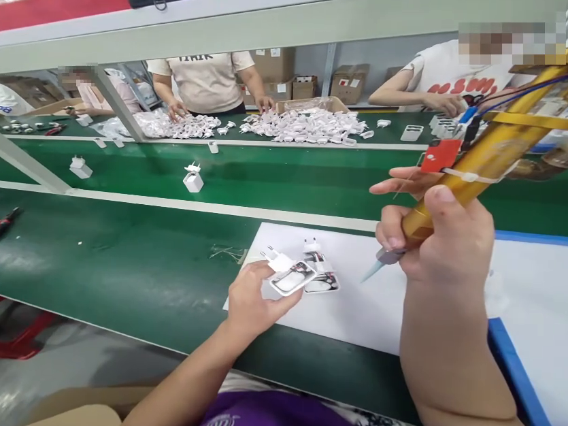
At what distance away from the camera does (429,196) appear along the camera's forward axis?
0.504 feet

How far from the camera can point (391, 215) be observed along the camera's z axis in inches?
8.13

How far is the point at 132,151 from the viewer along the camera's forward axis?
3.007 ft

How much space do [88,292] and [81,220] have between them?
11.35 inches

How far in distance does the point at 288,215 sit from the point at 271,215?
1.73 inches

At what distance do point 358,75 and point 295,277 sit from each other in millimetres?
2999

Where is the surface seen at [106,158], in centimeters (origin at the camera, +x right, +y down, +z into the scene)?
(-78.8, -32.1, 87.3)

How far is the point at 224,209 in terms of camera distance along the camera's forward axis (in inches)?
22.59

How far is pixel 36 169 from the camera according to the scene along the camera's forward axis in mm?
529

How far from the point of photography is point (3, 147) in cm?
44.7

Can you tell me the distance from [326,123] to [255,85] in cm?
42.3

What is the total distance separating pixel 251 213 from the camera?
1.808ft

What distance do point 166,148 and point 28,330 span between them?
1380 millimetres

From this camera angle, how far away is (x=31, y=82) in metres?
2.954

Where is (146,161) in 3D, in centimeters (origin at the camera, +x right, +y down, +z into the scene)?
(-62.7, -31.2, 92.0)

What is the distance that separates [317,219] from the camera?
0.499m

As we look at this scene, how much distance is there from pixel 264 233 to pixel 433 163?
0.365m

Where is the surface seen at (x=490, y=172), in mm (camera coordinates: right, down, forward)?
(126, -34, 157)
